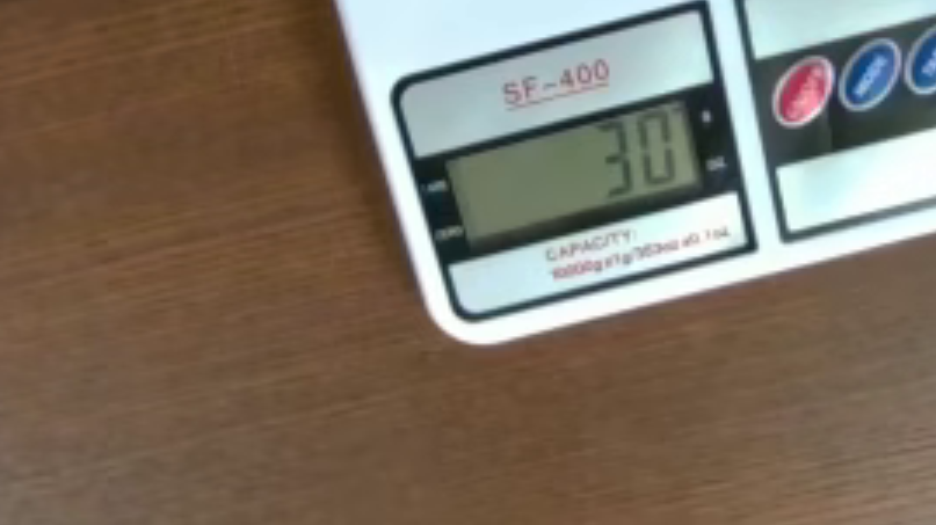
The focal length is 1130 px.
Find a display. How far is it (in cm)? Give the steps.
Position in the image: (610, 165)
Endpoints: (460, 200), (690, 143)
Apparent span = sqrt((690 - 460)^2 + (200 - 143)^2) = 237 px
Actual span: about 5.1 cm
Distance = focal length * actual span / apparent span = 1130 * 5.1 / 237 = 24.3 cm
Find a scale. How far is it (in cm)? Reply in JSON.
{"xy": [718, 12], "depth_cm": 23.4}
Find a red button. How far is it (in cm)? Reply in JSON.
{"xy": [805, 88], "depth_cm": 23.9}
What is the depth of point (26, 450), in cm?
27.1
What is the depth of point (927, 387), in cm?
27.3
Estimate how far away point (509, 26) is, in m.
0.233
